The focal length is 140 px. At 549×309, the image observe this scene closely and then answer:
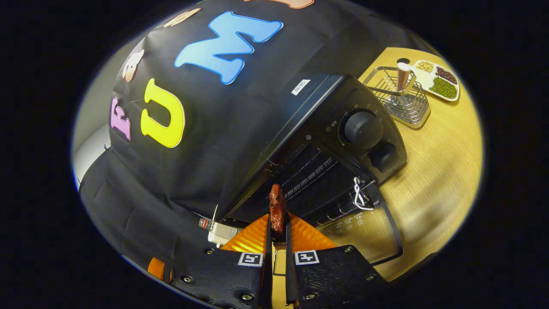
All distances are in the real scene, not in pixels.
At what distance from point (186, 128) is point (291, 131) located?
1.690 feet

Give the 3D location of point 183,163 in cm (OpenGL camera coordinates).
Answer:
(-42.6, -3.3, -53.8)

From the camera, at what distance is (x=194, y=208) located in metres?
0.76

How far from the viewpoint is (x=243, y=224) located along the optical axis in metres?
0.24

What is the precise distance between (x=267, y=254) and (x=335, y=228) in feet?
0.60

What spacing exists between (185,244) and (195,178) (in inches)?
22.56

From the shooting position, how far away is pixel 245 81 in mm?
364

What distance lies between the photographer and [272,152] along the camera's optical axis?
0.406 feet

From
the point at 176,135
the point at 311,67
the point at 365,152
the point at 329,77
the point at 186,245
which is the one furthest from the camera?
the point at 186,245

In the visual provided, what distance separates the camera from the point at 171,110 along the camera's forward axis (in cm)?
39.7

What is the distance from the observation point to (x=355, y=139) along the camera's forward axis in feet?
0.33

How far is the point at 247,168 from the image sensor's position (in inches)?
7.05

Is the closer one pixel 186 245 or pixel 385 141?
pixel 385 141

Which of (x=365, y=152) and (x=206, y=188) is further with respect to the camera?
(x=206, y=188)

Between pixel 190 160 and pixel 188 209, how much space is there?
19.99 inches

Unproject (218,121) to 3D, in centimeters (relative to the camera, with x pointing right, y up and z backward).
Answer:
(-20.4, 14.5, -45.0)

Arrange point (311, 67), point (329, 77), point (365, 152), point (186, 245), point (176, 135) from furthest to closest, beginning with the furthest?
point (186, 245), point (176, 135), point (311, 67), point (365, 152), point (329, 77)

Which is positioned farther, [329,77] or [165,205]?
[165,205]

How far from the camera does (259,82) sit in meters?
0.37

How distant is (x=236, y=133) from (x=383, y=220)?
50.0 cm

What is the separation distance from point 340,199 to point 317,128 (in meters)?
0.15

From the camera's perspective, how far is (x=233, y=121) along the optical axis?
451mm

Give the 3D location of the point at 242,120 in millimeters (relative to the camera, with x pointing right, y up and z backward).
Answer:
(-112, 144, -448)
